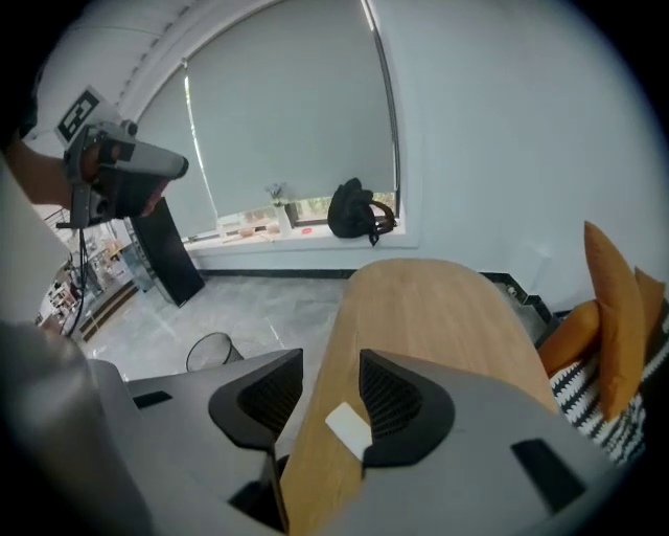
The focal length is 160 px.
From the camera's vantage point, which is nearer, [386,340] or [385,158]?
[386,340]

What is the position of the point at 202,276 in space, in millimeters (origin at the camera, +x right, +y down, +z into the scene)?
(-1685, 81, 1781)

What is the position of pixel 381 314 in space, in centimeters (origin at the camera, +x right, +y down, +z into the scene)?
(13.1, 11.0, 37.9)

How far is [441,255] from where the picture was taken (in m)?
1.00

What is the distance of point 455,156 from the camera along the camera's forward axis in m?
0.65

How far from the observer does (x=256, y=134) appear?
98.4 centimetres

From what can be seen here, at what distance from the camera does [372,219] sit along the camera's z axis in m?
0.96

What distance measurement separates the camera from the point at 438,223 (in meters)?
0.89

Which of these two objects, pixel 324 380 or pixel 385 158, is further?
pixel 385 158

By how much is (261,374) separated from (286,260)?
4.295 ft

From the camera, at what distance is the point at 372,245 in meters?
1.04

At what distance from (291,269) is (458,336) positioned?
128.1 centimetres

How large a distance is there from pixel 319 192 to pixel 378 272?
94.9cm

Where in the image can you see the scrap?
[348,428]

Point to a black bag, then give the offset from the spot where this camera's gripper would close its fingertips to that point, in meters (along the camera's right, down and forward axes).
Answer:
[359, 215], offset (0.190, -0.391, 0.816)

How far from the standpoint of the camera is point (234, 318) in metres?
1.07

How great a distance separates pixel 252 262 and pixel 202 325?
2.344ft

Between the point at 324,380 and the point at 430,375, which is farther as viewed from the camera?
the point at 324,380

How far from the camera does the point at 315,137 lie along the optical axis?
956 millimetres
